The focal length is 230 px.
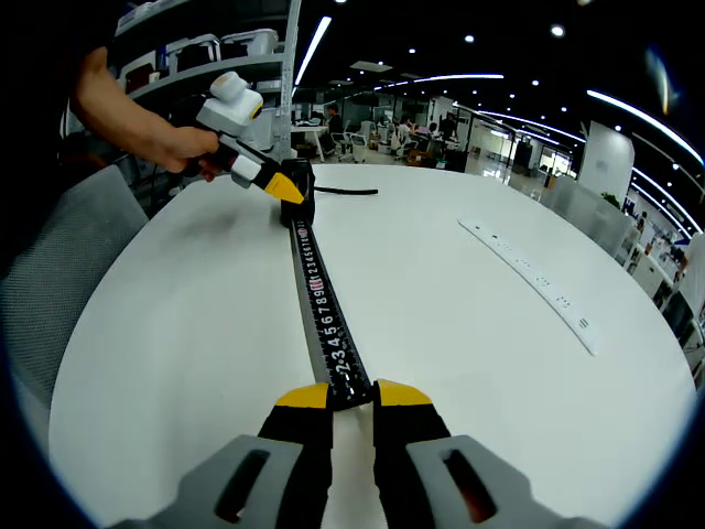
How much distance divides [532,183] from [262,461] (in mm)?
6233

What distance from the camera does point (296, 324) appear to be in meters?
0.177

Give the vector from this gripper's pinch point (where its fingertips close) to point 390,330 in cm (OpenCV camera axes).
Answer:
(2.3, -1.6, 5.3)

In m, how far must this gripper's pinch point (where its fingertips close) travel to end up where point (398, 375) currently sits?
0.034

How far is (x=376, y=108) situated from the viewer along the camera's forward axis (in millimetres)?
5119

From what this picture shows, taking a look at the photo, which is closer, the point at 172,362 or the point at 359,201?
the point at 172,362

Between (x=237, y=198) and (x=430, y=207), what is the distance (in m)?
0.368

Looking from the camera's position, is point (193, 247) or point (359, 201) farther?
point (359, 201)

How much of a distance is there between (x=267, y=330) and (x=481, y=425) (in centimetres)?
17.2

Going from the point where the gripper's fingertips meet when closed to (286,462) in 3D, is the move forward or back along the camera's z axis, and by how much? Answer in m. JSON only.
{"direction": "back", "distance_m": 0.080}

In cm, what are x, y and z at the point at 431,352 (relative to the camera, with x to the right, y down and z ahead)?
(5.6, 6.1, 16.3)

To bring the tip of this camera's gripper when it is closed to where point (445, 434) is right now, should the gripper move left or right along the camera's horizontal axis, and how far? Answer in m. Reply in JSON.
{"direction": "right", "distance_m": 0.026}

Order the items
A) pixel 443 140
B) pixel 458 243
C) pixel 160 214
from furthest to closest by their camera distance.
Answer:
pixel 443 140, pixel 160 214, pixel 458 243

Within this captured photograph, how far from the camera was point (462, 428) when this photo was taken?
11.4cm

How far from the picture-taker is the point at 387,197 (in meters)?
0.424

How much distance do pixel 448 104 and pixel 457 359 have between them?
6894 millimetres

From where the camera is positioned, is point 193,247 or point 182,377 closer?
point 182,377

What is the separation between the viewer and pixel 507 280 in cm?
24.5

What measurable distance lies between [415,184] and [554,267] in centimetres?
37.0

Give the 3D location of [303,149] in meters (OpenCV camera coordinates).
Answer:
(-1.083, -2.500, 4.197)

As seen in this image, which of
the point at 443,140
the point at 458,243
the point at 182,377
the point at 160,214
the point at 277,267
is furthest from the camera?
the point at 443,140

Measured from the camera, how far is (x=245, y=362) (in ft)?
0.470

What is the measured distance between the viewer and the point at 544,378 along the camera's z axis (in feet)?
0.446

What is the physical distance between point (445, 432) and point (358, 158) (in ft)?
16.369

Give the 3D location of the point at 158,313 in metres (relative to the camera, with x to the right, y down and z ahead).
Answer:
(-0.190, 0.040, 0.161)

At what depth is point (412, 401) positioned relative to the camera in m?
0.083

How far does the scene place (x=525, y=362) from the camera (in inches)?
5.98
